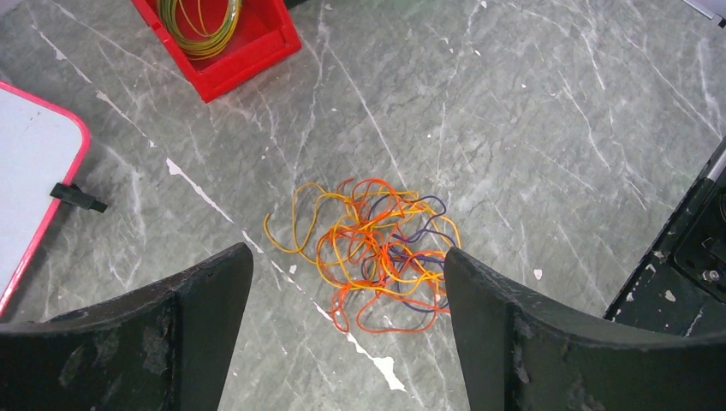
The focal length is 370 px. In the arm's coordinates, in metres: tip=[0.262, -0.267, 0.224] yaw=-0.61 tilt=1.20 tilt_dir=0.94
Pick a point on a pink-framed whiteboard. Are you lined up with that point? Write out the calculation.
Pink-framed whiteboard: pixel (44, 132)
Spot straight below the gripper: (343, 295)
Offset right in the image ≈ -0.261 m
Offset up in the image ≈ 0.126 m
Image right, in the arm's axes = (cos(yaw), sin(yaw)) = (cos(-0.61), sin(-0.61)) = (0.820, -0.573)
Image up, in the arm's axes = (-sin(yaw), cos(yaw)) = (0.573, 0.820)
Move = offset right × image right + offset up × image up = -0.261 × (0.820, -0.573) + 0.126 × (0.573, 0.820) = (-0.142, 0.253) m
Target = tip + move = (0.262, -0.267) + (-0.142, 0.253) = (0.120, -0.014) m
Length of the move = √((-0.142)² + 0.253²) = 0.290 m
Lined up (within 0.02 m)? 0.290 ≥ 0.02, so no
